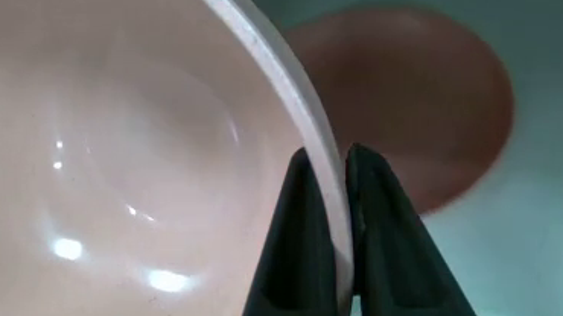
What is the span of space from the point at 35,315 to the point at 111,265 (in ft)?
0.085

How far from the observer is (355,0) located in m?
0.349

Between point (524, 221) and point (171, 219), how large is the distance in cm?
17.2

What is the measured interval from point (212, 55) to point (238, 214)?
0.046 meters

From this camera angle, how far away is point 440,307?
0.251 ft

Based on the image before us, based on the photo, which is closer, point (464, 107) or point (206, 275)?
point (206, 275)

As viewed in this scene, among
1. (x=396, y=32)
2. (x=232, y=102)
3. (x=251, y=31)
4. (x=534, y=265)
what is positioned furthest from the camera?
(x=396, y=32)

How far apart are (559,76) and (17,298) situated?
27.8cm

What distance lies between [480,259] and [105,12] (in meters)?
0.193

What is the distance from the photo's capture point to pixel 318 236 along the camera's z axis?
87 mm

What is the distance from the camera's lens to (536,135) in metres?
0.257

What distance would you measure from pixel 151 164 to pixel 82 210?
0.094 feet

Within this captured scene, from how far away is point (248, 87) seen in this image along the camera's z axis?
131 millimetres

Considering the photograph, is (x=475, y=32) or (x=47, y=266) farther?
(x=475, y=32)

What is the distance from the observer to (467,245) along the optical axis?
0.781 ft

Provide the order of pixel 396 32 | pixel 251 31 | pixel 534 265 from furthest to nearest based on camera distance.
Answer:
1. pixel 396 32
2. pixel 534 265
3. pixel 251 31

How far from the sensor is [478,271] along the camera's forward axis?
0.230m

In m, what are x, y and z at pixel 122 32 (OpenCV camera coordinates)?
(-0.043, -0.034, 0.140)

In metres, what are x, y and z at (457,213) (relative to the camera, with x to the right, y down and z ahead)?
(0.090, 0.028, 0.248)

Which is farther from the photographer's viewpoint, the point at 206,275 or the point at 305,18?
the point at 305,18

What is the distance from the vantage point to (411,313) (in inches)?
2.97

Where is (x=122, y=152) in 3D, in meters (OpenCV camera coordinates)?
(-0.050, -0.001, 0.159)

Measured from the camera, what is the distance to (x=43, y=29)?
14.4 centimetres
